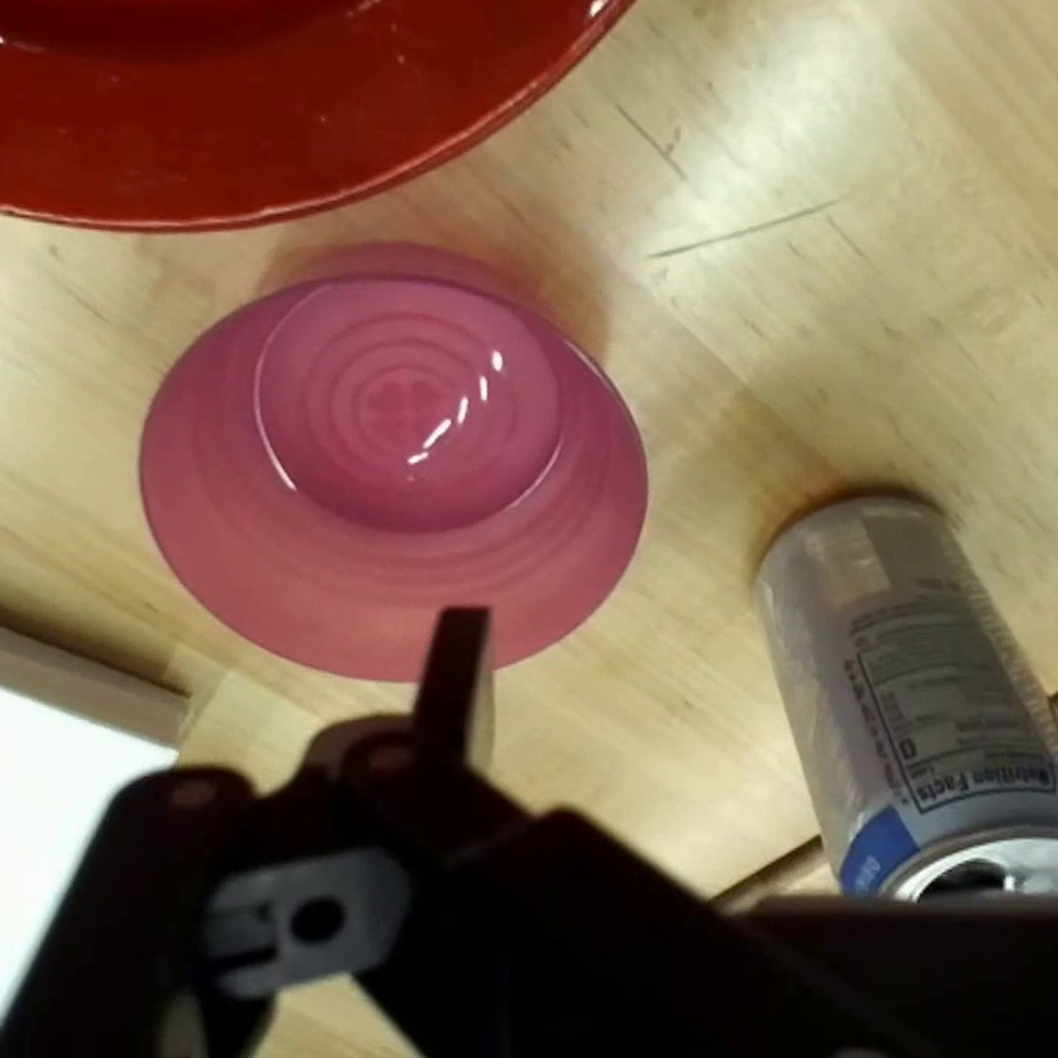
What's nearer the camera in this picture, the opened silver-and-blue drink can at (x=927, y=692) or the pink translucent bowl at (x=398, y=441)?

The opened silver-and-blue drink can.

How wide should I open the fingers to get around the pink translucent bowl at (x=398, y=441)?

11.5 centimetres.

